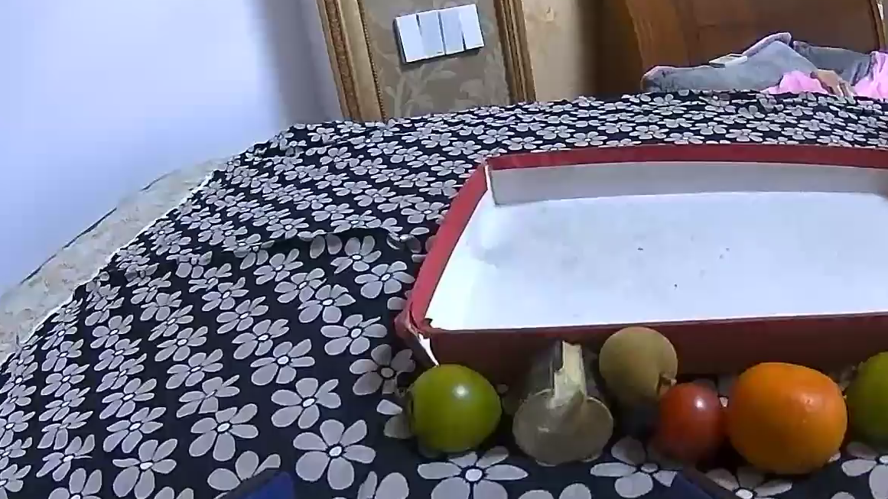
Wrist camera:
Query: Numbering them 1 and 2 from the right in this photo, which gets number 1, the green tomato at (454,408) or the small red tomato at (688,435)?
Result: the small red tomato
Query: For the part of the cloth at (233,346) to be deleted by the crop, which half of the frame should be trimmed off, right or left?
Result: left
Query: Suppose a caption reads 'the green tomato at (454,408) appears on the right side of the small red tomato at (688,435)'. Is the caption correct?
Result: no
